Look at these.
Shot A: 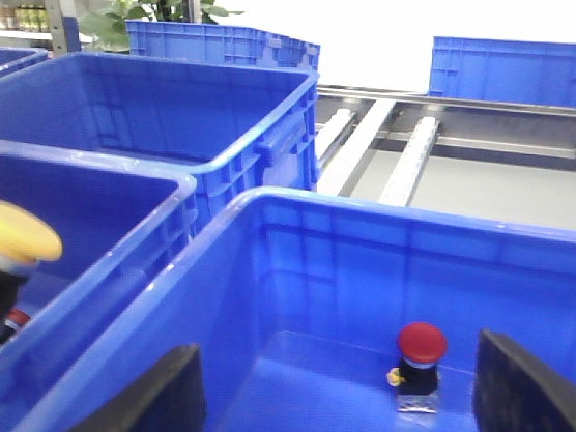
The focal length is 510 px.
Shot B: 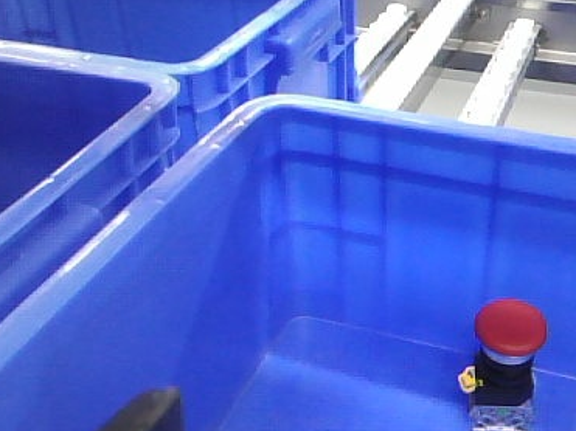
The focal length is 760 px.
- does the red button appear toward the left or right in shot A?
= right
